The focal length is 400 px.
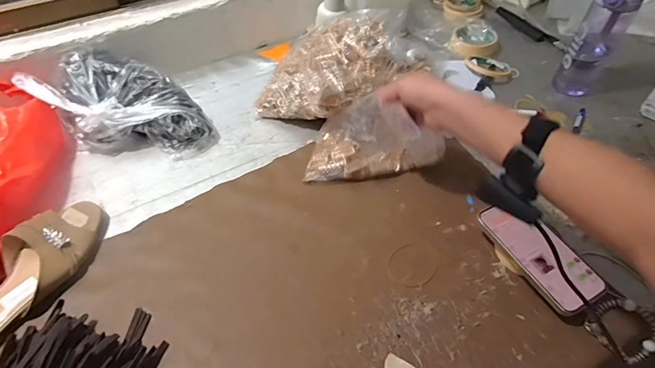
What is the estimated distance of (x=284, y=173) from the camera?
2.079ft

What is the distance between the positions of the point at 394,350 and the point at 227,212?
29.5 cm

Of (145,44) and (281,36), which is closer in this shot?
(145,44)

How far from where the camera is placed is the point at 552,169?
1.248 ft

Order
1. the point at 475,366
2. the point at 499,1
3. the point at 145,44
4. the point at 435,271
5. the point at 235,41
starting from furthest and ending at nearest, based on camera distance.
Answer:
the point at 499,1, the point at 235,41, the point at 145,44, the point at 435,271, the point at 475,366

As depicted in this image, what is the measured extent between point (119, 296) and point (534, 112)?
71.8 cm

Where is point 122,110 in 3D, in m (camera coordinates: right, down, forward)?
(-0.321, -0.114, 0.623)

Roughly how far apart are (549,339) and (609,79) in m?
0.582

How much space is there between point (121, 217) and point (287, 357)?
317 millimetres

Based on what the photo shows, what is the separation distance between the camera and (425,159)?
1.977 ft

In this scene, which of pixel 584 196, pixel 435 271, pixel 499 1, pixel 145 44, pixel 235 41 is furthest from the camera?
pixel 499 1

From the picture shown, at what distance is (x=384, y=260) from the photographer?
52.6cm

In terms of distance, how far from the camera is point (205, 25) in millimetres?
783

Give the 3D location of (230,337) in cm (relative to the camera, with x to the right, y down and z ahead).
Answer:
(-11.3, 17.9, 46.3)

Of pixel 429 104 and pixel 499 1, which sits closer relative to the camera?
pixel 429 104

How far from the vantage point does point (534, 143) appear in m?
0.392

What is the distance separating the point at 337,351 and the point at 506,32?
0.825 m

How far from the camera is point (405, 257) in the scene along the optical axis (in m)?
0.532

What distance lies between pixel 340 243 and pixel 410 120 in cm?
18.8

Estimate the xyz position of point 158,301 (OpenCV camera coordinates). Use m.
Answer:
(-0.209, 0.145, 0.491)

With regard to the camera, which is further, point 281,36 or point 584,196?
point 281,36

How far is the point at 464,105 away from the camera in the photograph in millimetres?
442

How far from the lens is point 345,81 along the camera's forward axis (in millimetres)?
634
